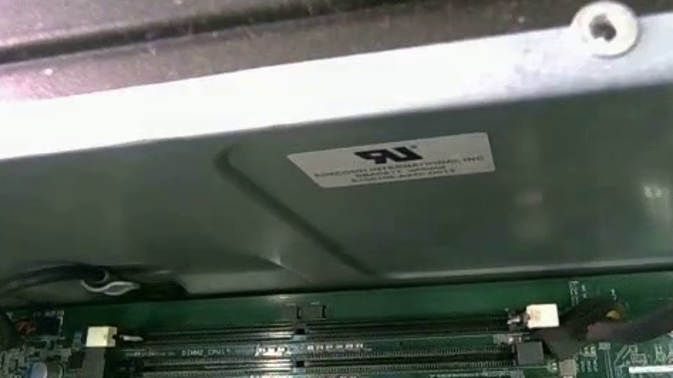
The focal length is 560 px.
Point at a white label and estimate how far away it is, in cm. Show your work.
Position in the image: (456, 155)
Edge pixels: (303, 170), (490, 152)
Size in the image = √((490 − 303)² + (170 − 152)²) = 188 px
Actual size ≈ 2.9 cm
Distance from the camera = focal length × actual size / size in the image = 560 × 2.9 / 188 = 8.6 cm
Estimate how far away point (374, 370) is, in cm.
17.6
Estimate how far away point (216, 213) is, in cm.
11.0
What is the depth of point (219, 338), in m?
0.19
